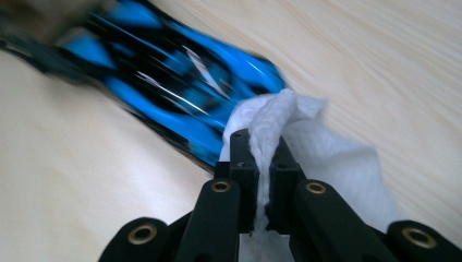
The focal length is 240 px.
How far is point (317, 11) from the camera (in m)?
0.171
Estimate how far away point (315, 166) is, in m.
0.101
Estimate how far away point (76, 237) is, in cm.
12.1
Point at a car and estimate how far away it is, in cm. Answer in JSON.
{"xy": [182, 76], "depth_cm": 13.2}
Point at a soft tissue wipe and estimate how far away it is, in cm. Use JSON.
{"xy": [337, 161], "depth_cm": 10.2}
